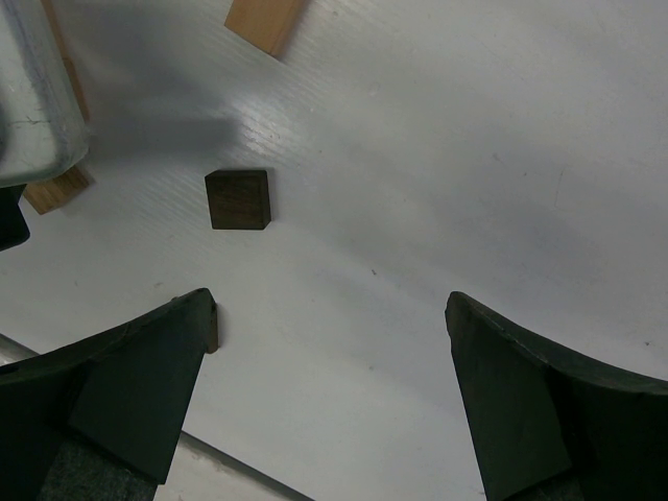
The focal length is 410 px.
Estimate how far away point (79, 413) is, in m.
0.077
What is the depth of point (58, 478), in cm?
7.4
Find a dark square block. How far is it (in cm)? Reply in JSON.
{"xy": [238, 198], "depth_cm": 21.7}
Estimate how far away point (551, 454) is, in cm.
7.4
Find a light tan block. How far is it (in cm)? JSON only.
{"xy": [266, 20], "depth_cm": 18.2}
